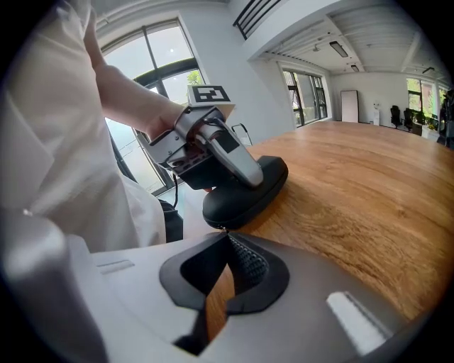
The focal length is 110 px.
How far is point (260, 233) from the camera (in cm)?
12.7
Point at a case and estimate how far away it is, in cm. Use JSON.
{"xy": [248, 191], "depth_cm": 12.4}
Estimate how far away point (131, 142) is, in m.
1.865
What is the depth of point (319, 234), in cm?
9.4
